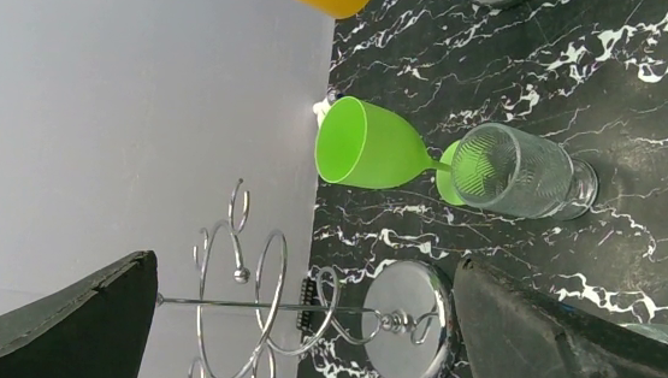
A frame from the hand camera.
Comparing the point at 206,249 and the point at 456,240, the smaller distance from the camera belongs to the point at 456,240.
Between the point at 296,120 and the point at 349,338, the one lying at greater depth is the point at 296,120.
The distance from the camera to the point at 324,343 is 74.3 centimeters.
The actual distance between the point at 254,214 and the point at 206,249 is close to 11.4 centimeters.
